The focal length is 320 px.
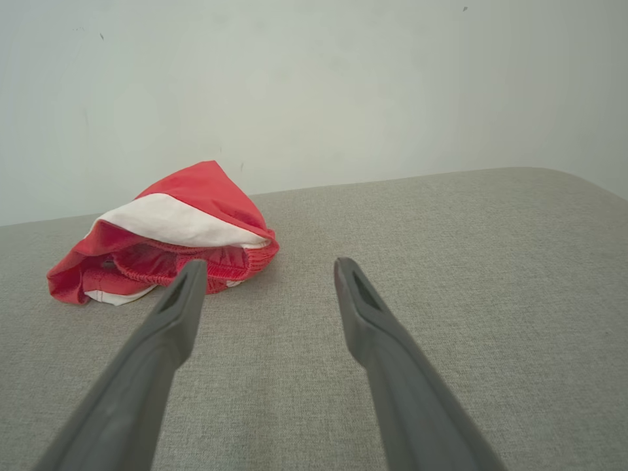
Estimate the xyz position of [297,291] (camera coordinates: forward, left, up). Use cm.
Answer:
(25.1, 1.2, -4.5)

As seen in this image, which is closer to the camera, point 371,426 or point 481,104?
point 371,426

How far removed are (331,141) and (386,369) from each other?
0.571m

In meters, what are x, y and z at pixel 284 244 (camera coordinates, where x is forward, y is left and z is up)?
(0.312, 0.028, -0.009)

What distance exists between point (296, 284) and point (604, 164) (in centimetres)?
69.2

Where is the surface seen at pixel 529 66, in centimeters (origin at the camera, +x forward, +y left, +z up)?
(56.2, -35.1, 27.5)

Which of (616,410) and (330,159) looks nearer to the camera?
(616,410)

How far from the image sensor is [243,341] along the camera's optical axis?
0.212 m

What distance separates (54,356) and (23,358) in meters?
0.027

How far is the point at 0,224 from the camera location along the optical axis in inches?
25.41

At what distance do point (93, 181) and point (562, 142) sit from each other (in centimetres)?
89.6

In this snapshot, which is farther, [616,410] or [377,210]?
[377,210]

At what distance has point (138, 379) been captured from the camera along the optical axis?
2.41 inches

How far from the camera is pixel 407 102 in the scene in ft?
1.905

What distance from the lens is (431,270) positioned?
264mm

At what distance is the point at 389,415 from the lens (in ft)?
0.213

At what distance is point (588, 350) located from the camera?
0.636ft

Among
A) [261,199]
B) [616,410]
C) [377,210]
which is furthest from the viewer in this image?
[261,199]

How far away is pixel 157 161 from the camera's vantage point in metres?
0.606

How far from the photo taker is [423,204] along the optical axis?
1.226 feet

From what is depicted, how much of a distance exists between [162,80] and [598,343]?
648 millimetres

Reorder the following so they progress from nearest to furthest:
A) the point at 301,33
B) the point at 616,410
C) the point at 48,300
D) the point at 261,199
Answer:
the point at 616,410 → the point at 48,300 → the point at 261,199 → the point at 301,33

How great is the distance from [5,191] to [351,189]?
729 millimetres
